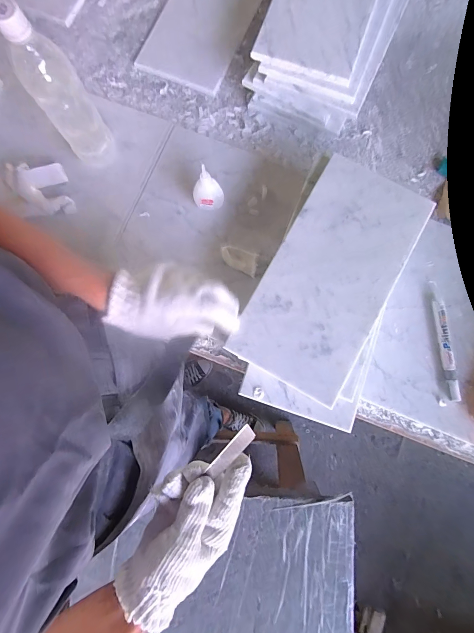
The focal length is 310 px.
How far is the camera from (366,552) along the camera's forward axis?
47.45 inches

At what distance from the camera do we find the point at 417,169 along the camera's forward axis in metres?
0.522

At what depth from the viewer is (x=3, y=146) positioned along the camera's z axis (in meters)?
0.520

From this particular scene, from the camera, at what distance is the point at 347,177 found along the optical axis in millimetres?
426

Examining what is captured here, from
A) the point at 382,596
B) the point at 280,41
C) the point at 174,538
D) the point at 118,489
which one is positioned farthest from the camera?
the point at 382,596

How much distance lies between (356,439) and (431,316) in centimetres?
84.5

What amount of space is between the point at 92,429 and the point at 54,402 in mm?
36

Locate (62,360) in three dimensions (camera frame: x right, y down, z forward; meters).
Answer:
(-0.125, 0.031, 0.224)

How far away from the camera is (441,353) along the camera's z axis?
0.461 metres

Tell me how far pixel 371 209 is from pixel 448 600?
161.2 centimetres

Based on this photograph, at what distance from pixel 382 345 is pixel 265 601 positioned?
50.8cm

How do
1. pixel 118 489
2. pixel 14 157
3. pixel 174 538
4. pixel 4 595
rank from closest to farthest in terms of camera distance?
pixel 4 595 → pixel 174 538 → pixel 118 489 → pixel 14 157

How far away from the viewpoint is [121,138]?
512mm

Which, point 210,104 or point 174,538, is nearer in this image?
point 174,538

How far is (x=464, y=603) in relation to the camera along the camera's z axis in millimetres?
1196

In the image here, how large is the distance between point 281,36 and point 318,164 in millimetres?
208

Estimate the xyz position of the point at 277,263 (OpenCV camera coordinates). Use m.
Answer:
(0.052, -0.068, 0.402)

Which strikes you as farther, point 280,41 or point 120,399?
point 280,41

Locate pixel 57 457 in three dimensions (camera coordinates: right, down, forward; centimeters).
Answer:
(-10.2, 8.0, 17.8)

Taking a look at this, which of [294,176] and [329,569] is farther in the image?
[329,569]

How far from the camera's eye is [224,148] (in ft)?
1.715

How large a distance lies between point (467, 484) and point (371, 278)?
3.974ft

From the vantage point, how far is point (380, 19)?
0.482 m
